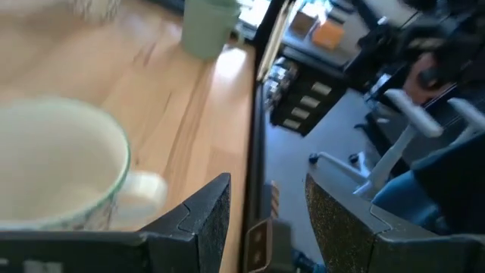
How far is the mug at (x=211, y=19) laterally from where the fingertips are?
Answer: 6.3 cm to the left, more or less.
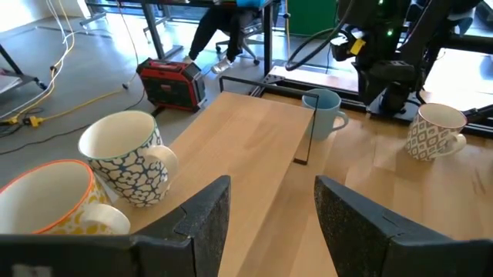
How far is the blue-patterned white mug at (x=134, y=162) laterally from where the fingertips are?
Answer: 13.3 cm to the left, more or less.
